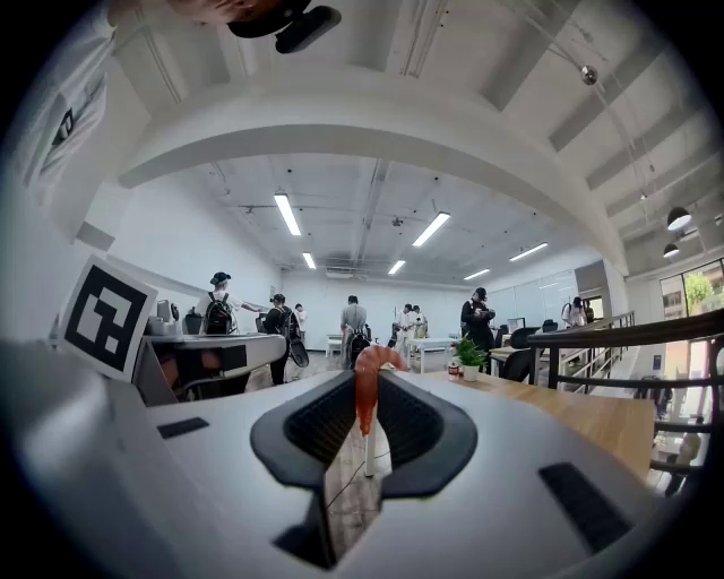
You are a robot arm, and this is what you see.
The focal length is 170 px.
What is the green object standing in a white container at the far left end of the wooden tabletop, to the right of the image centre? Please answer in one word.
Plant
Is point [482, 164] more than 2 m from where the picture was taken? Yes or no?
no
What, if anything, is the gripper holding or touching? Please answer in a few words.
A curved, orange-red, shrimp-like object
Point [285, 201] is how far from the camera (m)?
2.27
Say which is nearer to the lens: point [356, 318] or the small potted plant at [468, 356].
small potted plant at [468, 356]
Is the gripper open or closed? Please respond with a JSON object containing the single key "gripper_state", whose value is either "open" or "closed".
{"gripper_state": "closed"}
